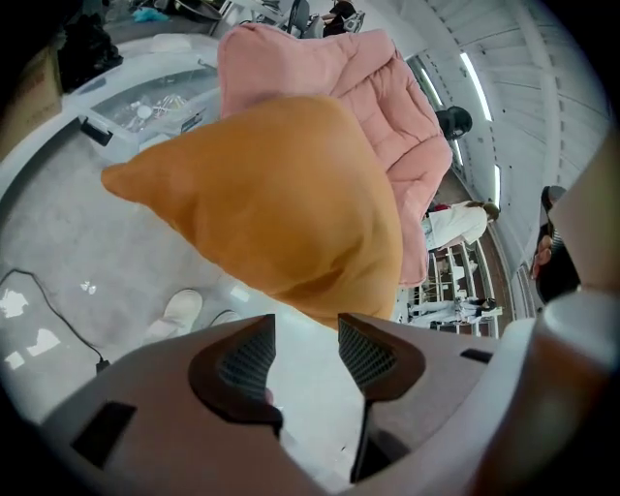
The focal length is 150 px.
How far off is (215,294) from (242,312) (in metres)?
0.137

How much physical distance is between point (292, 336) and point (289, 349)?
71 mm

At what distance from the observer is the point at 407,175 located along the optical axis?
18.94 inches

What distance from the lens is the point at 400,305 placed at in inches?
78.51

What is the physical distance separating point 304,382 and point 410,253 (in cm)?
92.9

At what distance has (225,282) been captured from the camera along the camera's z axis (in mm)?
533

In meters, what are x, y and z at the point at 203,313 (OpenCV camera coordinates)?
(-0.387, 0.248, 0.446)

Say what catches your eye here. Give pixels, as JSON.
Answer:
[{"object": "white shoe", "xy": [179, 313]}]

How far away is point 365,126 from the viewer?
1.436 ft

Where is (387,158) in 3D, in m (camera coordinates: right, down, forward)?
(0.320, -0.361, 0.501)

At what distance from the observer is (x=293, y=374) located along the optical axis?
660mm

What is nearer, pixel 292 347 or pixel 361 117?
pixel 361 117

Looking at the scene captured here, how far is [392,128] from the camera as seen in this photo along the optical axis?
17.67 inches

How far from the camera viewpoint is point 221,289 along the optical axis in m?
0.517

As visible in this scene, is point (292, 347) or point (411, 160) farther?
point (292, 347)

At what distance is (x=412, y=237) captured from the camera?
351 mm

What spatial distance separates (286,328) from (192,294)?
47.3 centimetres

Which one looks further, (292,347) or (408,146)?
(292,347)
